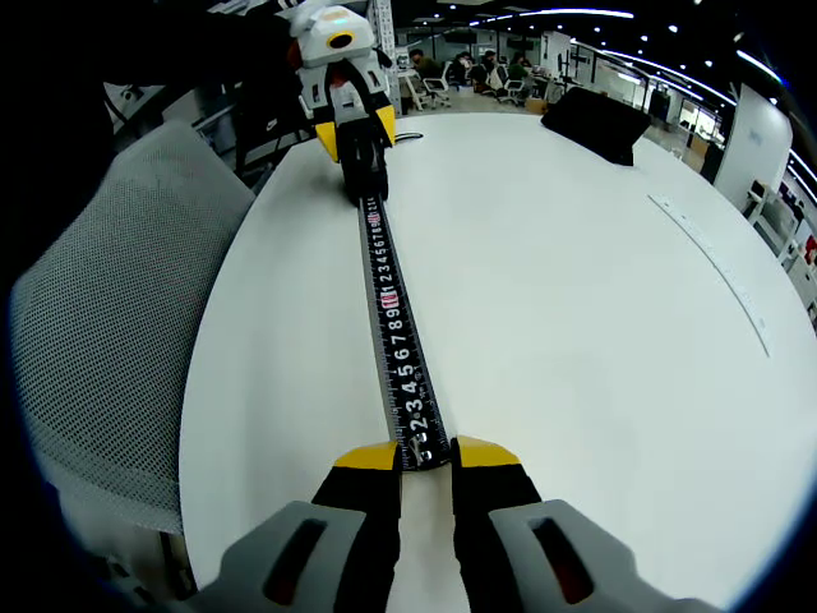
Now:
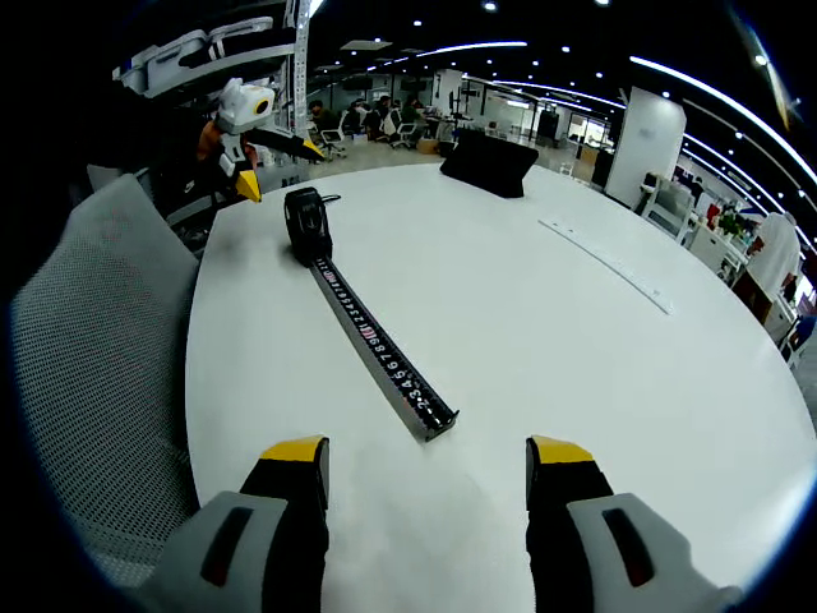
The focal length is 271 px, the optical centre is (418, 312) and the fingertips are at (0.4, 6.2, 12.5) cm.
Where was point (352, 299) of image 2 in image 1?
[388, 250]
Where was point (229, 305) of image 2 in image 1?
[265, 247]
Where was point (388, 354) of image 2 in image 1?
[403, 336]
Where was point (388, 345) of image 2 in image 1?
[407, 322]
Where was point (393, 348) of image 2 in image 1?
[412, 327]
